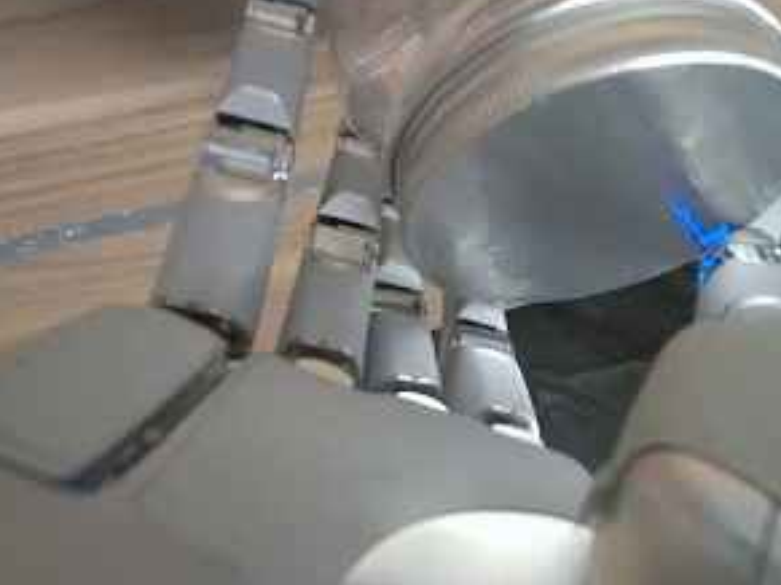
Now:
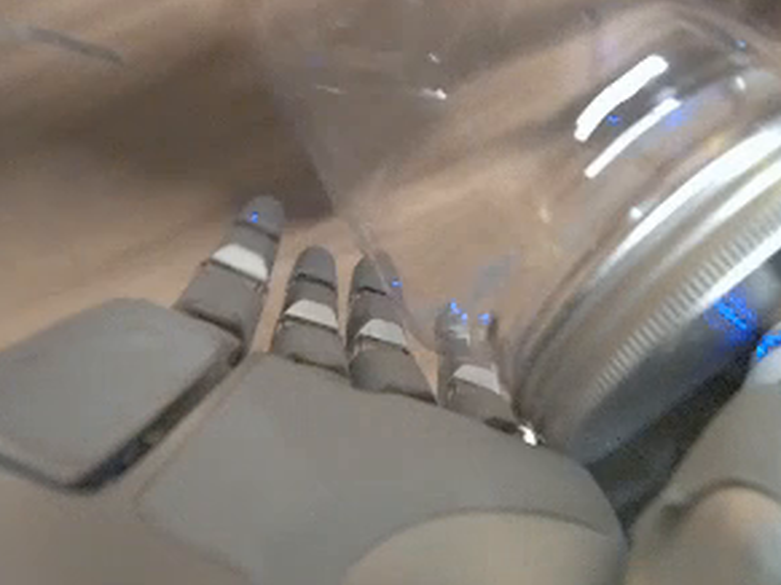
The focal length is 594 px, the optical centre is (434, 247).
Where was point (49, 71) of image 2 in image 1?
out of view
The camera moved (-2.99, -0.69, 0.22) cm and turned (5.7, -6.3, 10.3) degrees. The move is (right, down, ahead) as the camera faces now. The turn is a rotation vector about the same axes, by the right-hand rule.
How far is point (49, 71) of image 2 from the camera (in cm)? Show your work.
Same point in image 1: out of view, so can't triangulate
Estimated depth ≈ 17.2 cm
